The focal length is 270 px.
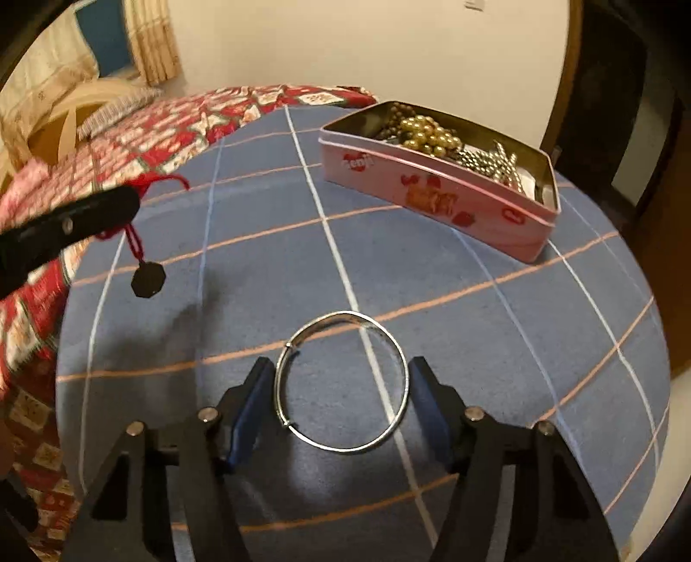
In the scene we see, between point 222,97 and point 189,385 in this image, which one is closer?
point 189,385

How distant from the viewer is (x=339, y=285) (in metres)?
0.153

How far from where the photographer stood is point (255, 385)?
0.093 metres

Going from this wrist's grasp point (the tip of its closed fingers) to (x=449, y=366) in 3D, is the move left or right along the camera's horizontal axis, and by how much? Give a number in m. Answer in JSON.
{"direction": "right", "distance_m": 0.055}

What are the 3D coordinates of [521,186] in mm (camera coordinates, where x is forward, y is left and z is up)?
(188, -171, 102)

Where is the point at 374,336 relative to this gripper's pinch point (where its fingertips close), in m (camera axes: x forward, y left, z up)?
(0.005, -0.018, 0.015)

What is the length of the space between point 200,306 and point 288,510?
124 millimetres

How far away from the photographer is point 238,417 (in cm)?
7.4

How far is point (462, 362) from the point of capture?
122mm

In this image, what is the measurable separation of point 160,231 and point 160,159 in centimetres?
21.4

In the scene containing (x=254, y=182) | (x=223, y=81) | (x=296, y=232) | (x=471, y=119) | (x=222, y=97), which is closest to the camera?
(x=296, y=232)

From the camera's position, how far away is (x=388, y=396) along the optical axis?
0.115m

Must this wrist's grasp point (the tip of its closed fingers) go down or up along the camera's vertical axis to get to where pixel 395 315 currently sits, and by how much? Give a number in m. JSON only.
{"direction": "up", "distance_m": 0.025}

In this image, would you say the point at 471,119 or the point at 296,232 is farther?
the point at 471,119

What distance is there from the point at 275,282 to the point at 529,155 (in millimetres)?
290

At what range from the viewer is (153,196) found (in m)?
0.215

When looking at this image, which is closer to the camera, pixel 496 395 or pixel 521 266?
pixel 496 395

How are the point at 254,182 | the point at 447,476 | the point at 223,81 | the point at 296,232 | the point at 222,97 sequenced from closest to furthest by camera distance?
1. the point at 447,476
2. the point at 296,232
3. the point at 254,182
4. the point at 222,97
5. the point at 223,81

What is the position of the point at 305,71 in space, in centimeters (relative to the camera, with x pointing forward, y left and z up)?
(122.2, 20.3, 141.4)

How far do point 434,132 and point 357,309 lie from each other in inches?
7.32

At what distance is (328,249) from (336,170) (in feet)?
0.273

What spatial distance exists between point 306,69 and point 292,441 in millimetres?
1850

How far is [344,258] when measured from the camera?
165mm

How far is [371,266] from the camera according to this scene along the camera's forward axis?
0.161 metres

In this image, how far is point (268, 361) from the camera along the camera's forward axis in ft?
0.369

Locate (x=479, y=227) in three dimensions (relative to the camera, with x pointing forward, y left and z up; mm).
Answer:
(166, -101, 49)

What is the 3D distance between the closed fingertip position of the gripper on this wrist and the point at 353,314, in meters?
0.029
